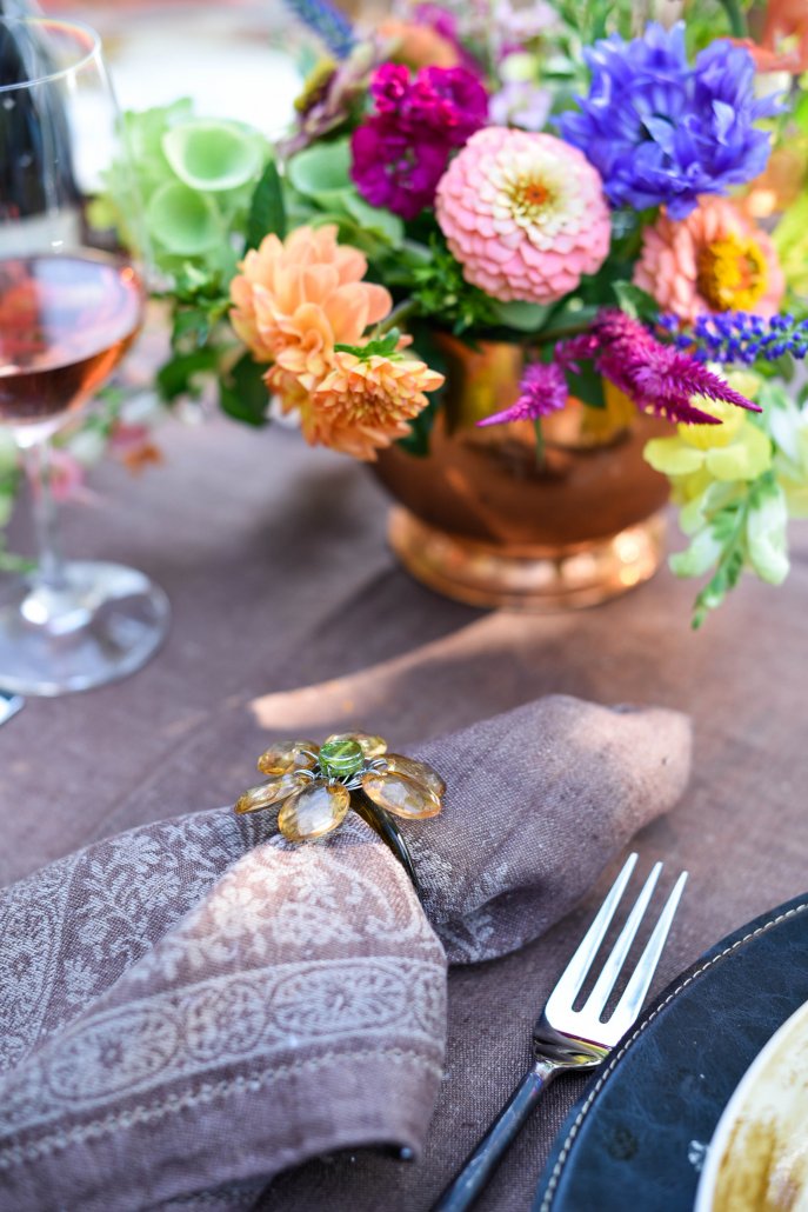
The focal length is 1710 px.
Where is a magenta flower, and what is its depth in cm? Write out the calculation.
Pixel: (650, 371)
Opposite edges: (575, 337), (760, 410)
Size in pixels = √((760 - 575)² + (410 - 337)²) = 199 px
Real size ≈ 7.3 cm
Distance from the camera = focal length × real size / size in pixels = 1710 × 7.3 / 199 = 62.7 cm
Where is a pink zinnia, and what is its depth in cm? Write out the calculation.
Pixel: (523, 214)
Opposite edges: (466, 146), (579, 281)
Size in pixels = √((579 - 466)² + (281 - 146)²) = 176 px
Real size ≈ 6.7 cm
Distance from the camera = focal length × real size / size in pixels = 1710 × 6.7 / 176 = 65.1 cm
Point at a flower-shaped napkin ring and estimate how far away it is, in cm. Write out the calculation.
Pixel: (345, 788)
Opposite edges: (249, 788), (441, 798)
Size in pixels = √((441 - 249)² + (798 - 788)²) = 192 px
Real size ≈ 6.5 cm
Distance from the camera = focal length × real size / size in pixels = 1710 × 6.5 / 192 = 57.9 cm
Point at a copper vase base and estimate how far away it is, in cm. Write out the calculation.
Pixel: (528, 571)
Opposite edges: (398, 557), (656, 568)
Size in pixels = √((656 - 398)² + (568 - 557)²) = 258 px
Real size ≈ 12.4 cm
Distance from the camera = focal length × real size / size in pixels = 1710 × 12.4 / 258 = 82.2 cm
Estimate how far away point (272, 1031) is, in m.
0.516
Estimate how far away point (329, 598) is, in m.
0.820
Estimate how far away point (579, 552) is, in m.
0.811
